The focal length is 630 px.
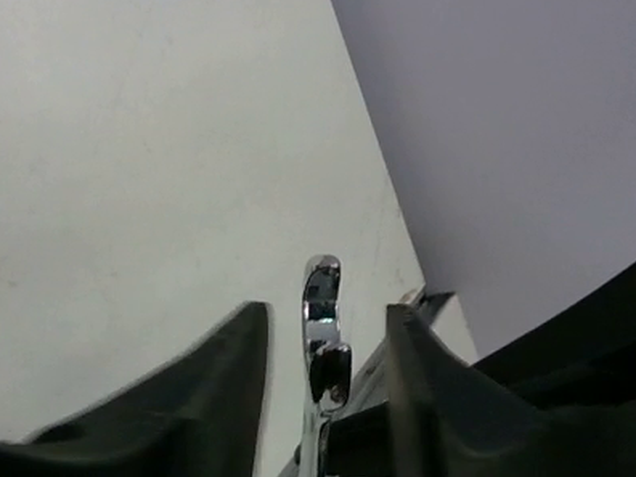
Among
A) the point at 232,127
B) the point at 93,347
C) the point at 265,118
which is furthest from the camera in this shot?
the point at 265,118

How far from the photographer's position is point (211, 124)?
0.439 m

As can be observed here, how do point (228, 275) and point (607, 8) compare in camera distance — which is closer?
point (228, 275)

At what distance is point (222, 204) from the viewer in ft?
1.422

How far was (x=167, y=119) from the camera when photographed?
1.325 ft

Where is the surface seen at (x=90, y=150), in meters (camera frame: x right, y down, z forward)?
(-0.125, -0.048, 0.351)

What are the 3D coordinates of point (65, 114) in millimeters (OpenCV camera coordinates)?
(-135, -66, 342)

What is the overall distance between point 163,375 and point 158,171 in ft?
0.999

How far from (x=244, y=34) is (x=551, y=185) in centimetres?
33.6

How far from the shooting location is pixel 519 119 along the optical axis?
61.3cm

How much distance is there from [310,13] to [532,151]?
0.254m

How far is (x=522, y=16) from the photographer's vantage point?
22.86 inches

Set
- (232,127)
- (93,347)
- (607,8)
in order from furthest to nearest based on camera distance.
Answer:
(607,8) → (232,127) → (93,347)

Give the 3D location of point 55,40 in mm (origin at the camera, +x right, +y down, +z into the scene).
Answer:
(-141, -106, 345)

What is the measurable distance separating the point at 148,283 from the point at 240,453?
26.5 centimetres

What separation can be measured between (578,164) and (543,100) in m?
0.072

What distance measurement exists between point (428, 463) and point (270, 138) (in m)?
0.433

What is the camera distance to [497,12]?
0.590 metres

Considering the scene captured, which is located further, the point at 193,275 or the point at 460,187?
the point at 460,187

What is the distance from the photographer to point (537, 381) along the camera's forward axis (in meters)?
0.135

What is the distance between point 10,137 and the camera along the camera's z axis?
313 mm

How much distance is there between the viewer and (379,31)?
2.117ft

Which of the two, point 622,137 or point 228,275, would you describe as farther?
point 622,137
